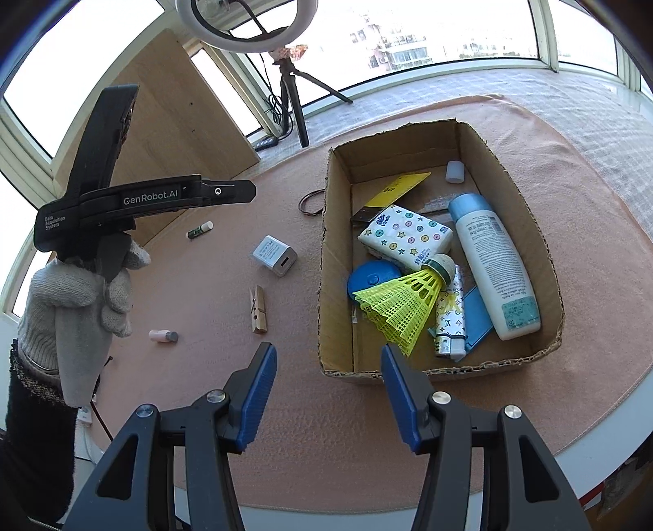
Prompt: Measured against the cardboard box at (331, 253), does the white bottle at (494, 262) sit left or right in the frame?
Response: right

Prompt: quick one: does the small pink bottle at (162, 336) move right or left to get to the yellow card at (402, 186)?
Response: right

Prompt: How should the white charger at (274, 255) be displaced, using the camera's left/right, up/down and forward/back directions, so that it sits where the wooden clothespin at (258, 309) is?
Response: 1.7 cm to the left / 6.1 cm down / 1.1 cm back

